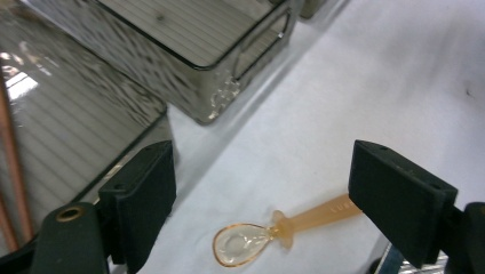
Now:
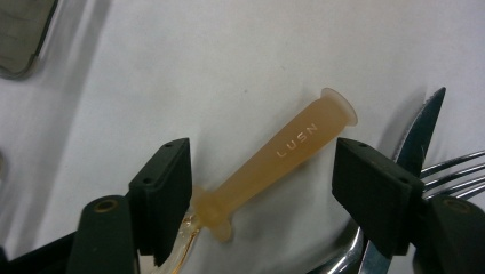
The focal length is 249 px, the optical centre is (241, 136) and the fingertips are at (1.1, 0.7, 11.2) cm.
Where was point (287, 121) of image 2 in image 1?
[336, 196]
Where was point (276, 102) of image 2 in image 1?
[331, 185]
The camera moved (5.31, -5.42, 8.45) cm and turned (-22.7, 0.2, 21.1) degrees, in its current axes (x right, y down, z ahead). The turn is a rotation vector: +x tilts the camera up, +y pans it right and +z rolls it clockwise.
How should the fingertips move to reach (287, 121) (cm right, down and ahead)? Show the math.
In image 1: (336, 196)
Lens distortion: small
Corrected for the turn = (336, 196) rotated by (22.7, -0.2, -21.1) degrees = (333, 59)
Parallax in y = 59 - 121 = -62 px
Pixels from centre = 59 - 136 = -77 px
Depth = (focal length * move down - pixels from centre * move ahead) / parallax = (249 * (-5.42) - (-77) * 8.45) / (-62) = (-1349.58 - (-650.65)) / (-62) = -698.93 / (-62) = 11.3 cm
Right of the camera = (x - centre x) * depth / focal length = (287 - 241) * 11.3 / 249 = 2.1 cm
Down from the camera = (y - centre y) * depth / focal length = (121 - 136) * 11.3 / 249 = -0.7 cm
Offset = (right, down, depth) - fingertips = (2.1, -0.7, 11.3) - (1.1, 0.7, 11.2) = (1.0, -1.4, 0.1) cm
Would closing now pinch that exact spot? maybe
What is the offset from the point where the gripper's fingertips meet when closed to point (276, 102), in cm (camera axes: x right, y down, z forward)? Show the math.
In image 1: (331, 185)
Lens distortion: small
Corrected for the turn = (331, 185) rotated by (22.7, -0.2, -21.1) degrees = (326, 50)
Parallax in y = 50 - 102 = -52 px
Pixels from centre = 50 - 136 = -86 px
Depth = (focal length * move down - pixels from centre * move ahead) / parallax = (249 * (-5.42) - (-86) * 8.45) / (-52) = (-1349.58 - (-726.7)) / (-52) = -622.88 / (-52) = 12.0 cm
Right of the camera = (x - centre x) * depth / focal length = (276 - 241) * 12.0 / 249 = 1.7 cm
Down from the camera = (y - centre y) * depth / focal length = (102 - 136) * 12.0 / 249 = -1.6 cm
Offset = (right, down, depth) - fingertips = (1.7, -1.6, 12.0) - (1.1, 0.7, 11.2) = (0.6, -2.3, 0.8) cm
Would closing now pinch that exact spot? no
